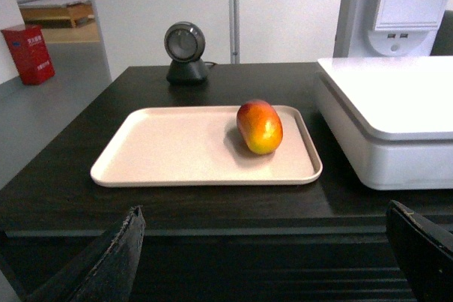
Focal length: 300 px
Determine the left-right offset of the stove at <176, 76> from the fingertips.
No stove visible.
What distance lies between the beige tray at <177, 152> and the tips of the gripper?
Around 36.1 cm.
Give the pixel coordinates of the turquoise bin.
Not visible.
